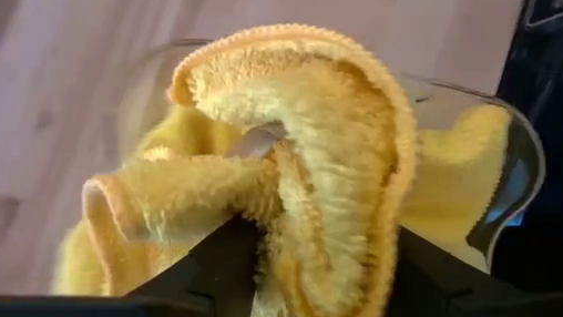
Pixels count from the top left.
What's the depth to the spot at pixel (525, 39)? A rough figure will do.
Answer:
about 255 mm
depth of the spot at pixel (82, 40)
A rough figure will do.
Answer:
about 218 mm
Find how much deeper the spot at pixel (520, 44) is than the spot at pixel (7, 179) in this image. A rough figure will do.
Answer:
about 48 mm
